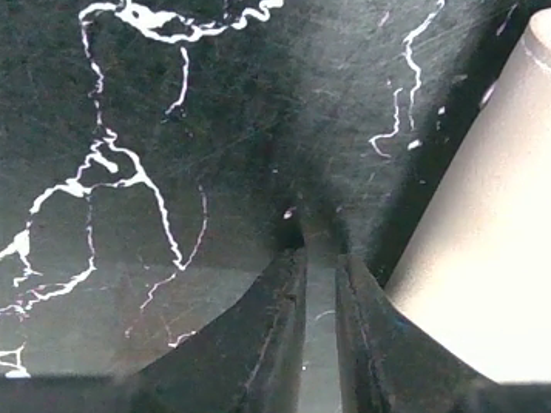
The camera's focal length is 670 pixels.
> Work out which of the surface at (534,177) and the surface at (363,362) is closer to the camera.
surface at (363,362)
> Is the surface at (111,349) less than 2.8 in out from the lens?
no
> Depth estimate for the surface at (20,279), please. Use inches. Leave out the unit.
5.6
> Is the separation between the surface at (10,239) and the camera under 3 in?
no
> Looking at this photo, what's the depth of the surface at (395,355) in inches? Leave out the unit.
3.4
> I want to know how far the surface at (167,91) is from the camera. Use inches. Leave out the unit.
4.3
> How far do you reckon the surface at (111,349) is from the surface at (10,239) in inches? Leave out the unit.
1.8
> From the surface at (363,362), how far is the surface at (20,279) in inches? Leave out the unit.
3.3
